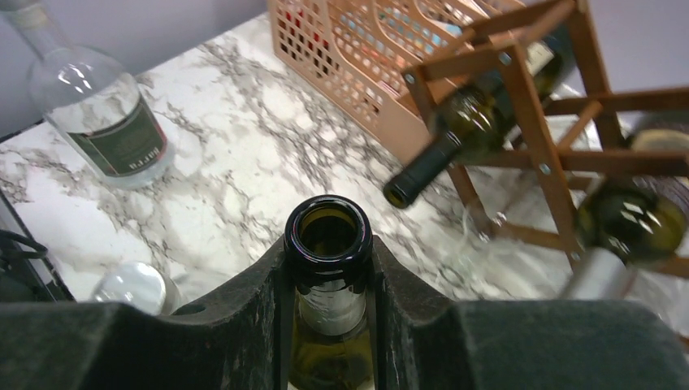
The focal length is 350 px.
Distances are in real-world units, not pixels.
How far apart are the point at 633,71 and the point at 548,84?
29.1cm

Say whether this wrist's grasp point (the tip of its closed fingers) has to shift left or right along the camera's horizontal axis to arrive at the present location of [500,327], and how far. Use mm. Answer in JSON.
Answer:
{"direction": "right", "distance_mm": 20}

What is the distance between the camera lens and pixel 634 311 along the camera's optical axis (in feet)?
0.113

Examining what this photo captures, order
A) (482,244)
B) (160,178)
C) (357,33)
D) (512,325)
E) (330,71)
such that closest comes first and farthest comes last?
1. (512,325)
2. (482,244)
3. (160,178)
4. (330,71)
5. (357,33)

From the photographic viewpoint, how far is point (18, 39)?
44.9 centimetres

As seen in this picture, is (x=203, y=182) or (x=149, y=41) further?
(x=149, y=41)

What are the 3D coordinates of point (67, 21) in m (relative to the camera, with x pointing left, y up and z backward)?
(0.380, 0.239, -0.475)

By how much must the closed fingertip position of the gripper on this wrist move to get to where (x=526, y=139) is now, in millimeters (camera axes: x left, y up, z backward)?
(-162, 69, -156)

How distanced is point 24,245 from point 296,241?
444 millimetres

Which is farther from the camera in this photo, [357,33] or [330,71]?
[357,33]

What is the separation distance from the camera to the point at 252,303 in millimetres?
80

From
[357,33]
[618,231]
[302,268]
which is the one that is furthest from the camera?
[357,33]

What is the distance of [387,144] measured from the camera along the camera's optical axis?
0.494m

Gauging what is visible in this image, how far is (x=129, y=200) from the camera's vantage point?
43.7 centimetres

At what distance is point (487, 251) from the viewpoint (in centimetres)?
36.2

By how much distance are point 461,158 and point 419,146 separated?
12.8 cm

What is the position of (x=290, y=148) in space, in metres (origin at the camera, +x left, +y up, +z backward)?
(0.079, 0.069, -0.494)

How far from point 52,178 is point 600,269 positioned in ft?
1.973

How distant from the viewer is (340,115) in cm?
53.0

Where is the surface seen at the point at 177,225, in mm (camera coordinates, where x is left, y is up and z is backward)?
(204, -34, -425)

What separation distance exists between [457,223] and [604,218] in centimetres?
18.2

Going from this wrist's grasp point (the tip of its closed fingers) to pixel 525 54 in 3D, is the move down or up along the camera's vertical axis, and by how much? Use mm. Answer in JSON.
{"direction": "up", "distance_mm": 130}

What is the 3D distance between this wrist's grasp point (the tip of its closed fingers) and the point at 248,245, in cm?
29.3

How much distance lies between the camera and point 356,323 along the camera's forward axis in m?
0.135

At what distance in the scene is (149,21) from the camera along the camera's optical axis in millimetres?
552

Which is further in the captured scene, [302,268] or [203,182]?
[203,182]

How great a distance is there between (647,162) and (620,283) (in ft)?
0.302
